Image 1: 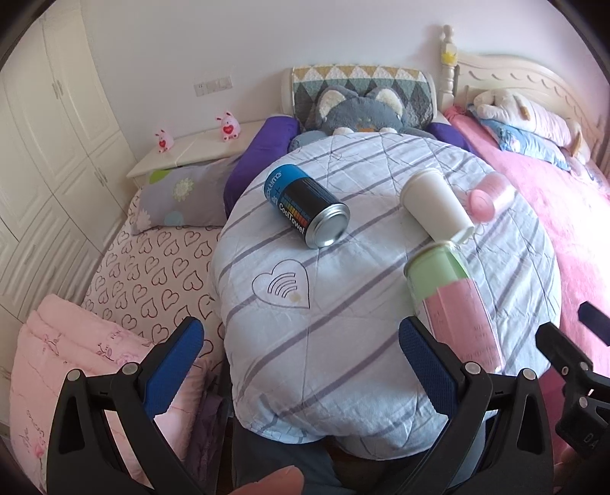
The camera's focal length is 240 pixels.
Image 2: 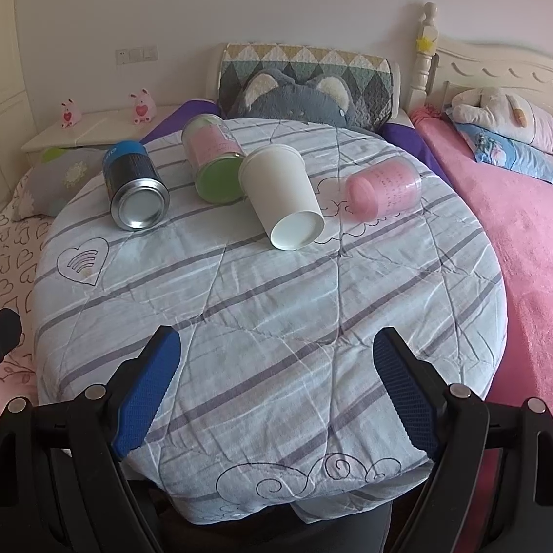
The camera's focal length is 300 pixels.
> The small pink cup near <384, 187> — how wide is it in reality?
around 0.055 m
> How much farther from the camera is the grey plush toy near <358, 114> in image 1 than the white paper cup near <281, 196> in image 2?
0.550 m
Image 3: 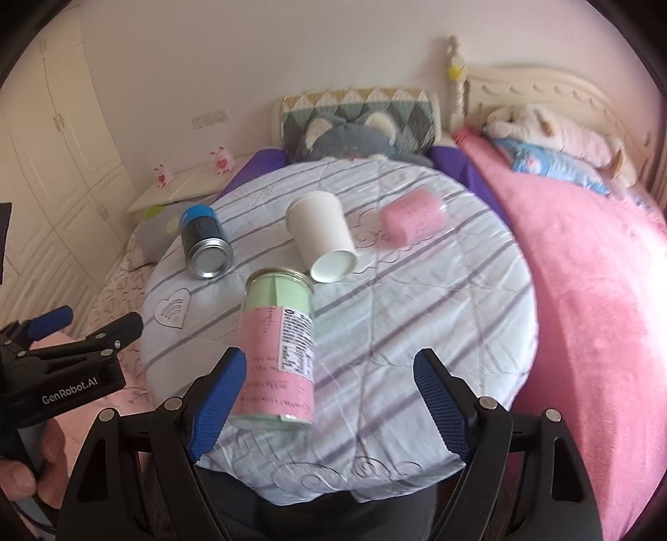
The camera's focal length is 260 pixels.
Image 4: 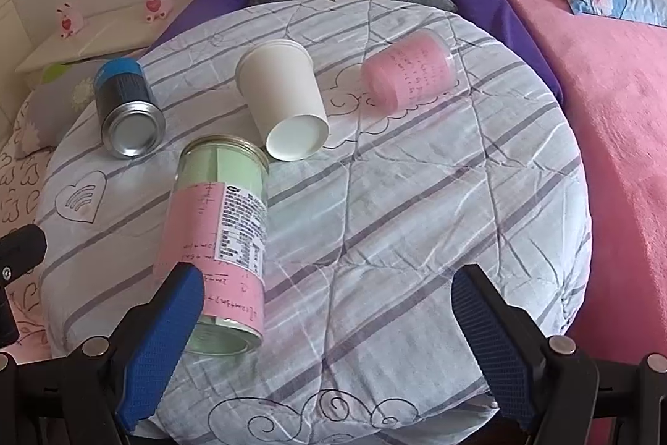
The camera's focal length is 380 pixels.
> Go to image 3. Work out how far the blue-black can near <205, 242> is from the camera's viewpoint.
around 0.285 m
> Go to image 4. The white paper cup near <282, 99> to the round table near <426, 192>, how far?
around 0.130 m
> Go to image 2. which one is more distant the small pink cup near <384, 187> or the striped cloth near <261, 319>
the small pink cup
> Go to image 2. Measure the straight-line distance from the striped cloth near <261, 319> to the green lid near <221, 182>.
around 0.162 m
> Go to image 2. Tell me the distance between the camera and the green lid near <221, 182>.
around 0.316 m
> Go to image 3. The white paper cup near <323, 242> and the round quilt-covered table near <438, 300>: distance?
around 0.133 m
